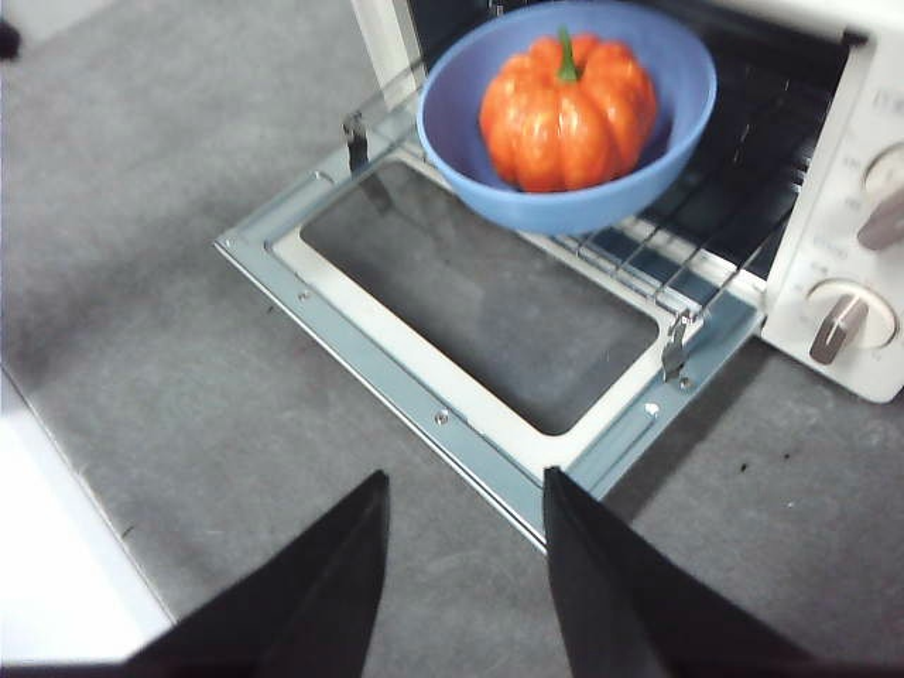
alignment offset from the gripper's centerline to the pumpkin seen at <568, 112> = Right: 4.6 cm, up: 6.3 cm
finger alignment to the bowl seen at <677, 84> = Right: 9.7 cm, up: 7.4 cm
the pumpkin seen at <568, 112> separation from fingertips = 20.9 cm
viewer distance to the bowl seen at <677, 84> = 29.2 cm
